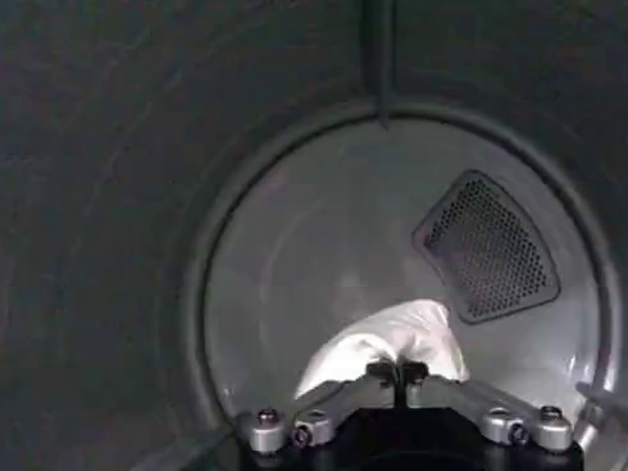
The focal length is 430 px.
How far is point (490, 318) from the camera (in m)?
0.66
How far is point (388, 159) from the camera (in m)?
0.70
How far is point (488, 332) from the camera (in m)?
0.66
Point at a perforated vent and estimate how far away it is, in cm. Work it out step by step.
Location: (487, 246)
Endpoints: (448, 190), (521, 309)
Apparent size = √((521 − 448)² + (309 − 190)²) = 140 px
Physical size ≈ 22.1 cm
Depth = focal length × physical size ÷ apparent size = 430 × 22.1 ÷ 140 = 67.9 cm
